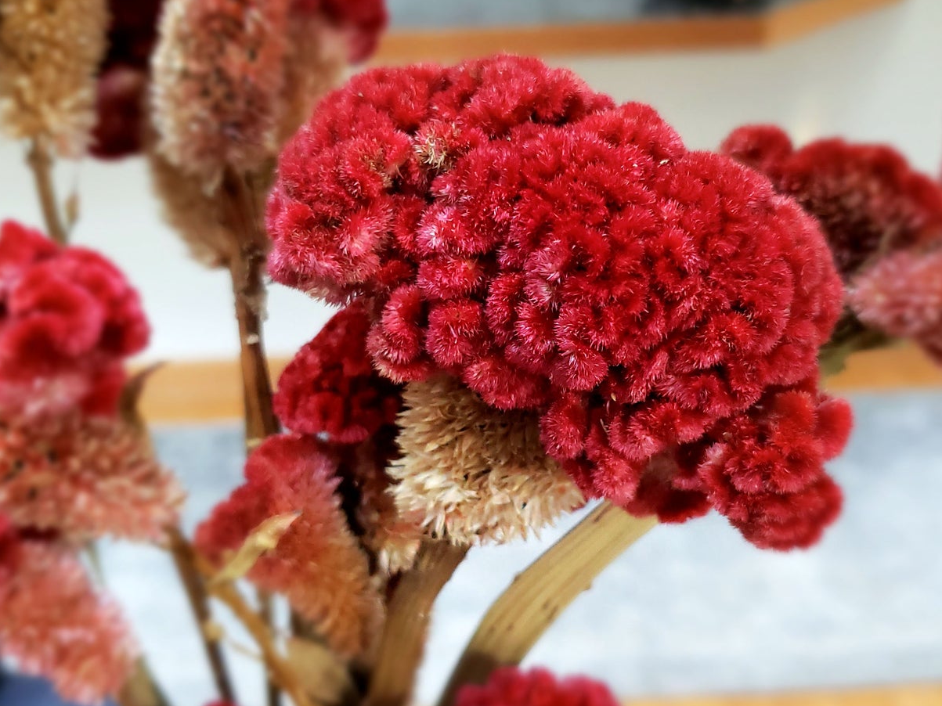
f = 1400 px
Side to side, the width of the tan dried flower spike at <474, 467> is about 3.7 cm.
Seen from the camera, the tan dried flower spike at <474, 467> lies at a depth of 28.0 cm.
In this photo, of the beige dried plume at <221, 54> and the red cockscomb flower head at <553, 261>, the more distant one is the beige dried plume.
